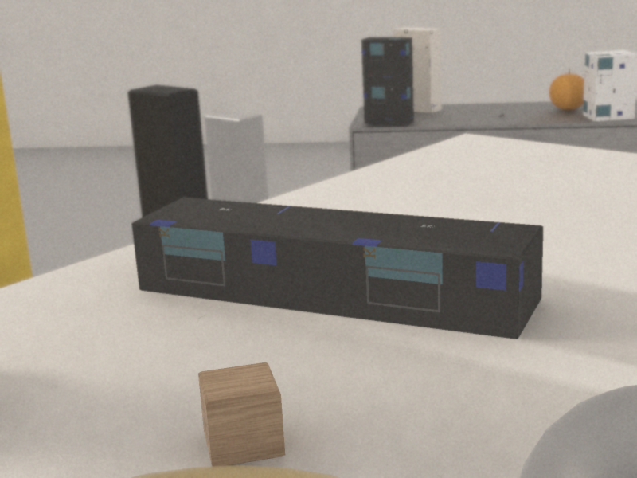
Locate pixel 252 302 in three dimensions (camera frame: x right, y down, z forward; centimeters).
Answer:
(-3.1, 3.0, 44.5)

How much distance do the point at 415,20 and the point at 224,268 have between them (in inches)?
135.79

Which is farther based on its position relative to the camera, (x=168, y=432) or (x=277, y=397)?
(x=168, y=432)

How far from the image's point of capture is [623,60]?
5.685ft

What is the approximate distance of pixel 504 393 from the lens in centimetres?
35.0

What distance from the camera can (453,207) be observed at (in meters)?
0.585

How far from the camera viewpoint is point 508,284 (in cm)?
38.8

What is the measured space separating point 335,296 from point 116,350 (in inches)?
3.94

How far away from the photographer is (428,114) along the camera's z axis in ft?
6.300

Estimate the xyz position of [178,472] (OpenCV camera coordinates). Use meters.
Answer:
(-0.016, 0.027, 0.108)

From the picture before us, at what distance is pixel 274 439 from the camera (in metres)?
0.312

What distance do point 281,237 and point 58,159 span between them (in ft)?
11.952

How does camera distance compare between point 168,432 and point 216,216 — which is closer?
point 168,432

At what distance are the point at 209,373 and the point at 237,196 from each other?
2646 mm

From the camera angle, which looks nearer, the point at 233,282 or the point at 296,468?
the point at 296,468

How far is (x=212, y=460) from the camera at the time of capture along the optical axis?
0.309 meters

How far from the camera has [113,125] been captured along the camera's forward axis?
4.070 m
